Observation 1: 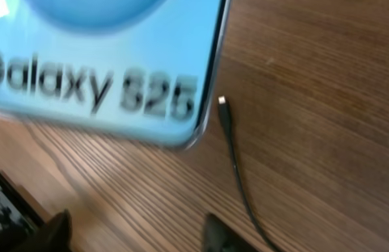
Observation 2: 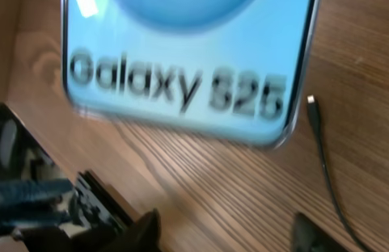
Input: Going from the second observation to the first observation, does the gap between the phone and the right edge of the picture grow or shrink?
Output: Grow
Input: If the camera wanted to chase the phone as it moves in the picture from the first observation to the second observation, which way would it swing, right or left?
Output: Right
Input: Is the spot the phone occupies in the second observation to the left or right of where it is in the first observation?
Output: Right
